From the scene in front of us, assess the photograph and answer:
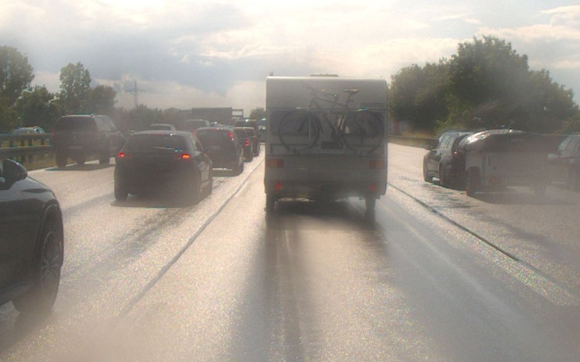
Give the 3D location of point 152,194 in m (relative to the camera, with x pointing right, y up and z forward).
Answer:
(-2.72, -0.25, 18.23)

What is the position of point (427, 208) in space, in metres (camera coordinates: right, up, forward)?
(2.68, -0.50, 18.14)

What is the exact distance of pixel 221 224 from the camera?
47.6 ft

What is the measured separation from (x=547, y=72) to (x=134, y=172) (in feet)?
216

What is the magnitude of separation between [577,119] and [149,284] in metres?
67.0

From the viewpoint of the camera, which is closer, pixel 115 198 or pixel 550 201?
pixel 115 198

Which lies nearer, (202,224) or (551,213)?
(202,224)

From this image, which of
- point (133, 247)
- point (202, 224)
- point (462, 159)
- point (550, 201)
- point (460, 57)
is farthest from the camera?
point (460, 57)

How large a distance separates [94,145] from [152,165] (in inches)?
577

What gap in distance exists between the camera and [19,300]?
689 cm

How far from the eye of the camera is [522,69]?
7628 cm

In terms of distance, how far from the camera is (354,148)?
15.4 meters

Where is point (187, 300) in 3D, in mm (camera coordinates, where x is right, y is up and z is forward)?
(-907, -1009, 8195)

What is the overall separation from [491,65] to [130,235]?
66688mm

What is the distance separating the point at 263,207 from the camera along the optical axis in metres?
18.0

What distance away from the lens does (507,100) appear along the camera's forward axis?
76.3 meters

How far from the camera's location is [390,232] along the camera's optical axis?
16.0m

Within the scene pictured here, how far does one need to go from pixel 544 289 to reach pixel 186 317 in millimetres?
3629

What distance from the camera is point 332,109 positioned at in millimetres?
15925

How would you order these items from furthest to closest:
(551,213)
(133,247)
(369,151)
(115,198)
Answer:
(115,198)
(551,213)
(369,151)
(133,247)

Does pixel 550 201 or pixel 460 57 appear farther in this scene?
pixel 460 57

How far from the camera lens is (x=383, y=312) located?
307 inches

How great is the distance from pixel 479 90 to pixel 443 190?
183ft
